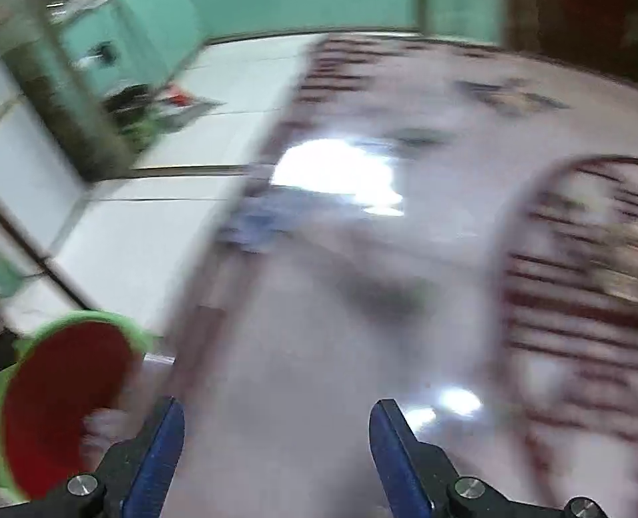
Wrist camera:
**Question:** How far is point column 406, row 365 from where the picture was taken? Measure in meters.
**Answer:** 0.252 m.

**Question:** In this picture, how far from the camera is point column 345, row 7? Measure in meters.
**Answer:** 2.194 m.

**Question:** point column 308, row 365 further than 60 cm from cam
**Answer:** No.

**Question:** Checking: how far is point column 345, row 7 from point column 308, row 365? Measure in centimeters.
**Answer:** 253.0 cm.

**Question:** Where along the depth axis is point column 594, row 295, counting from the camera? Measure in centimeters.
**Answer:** 26.1 cm.

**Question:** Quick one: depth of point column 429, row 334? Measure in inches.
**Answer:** 10.4 in.

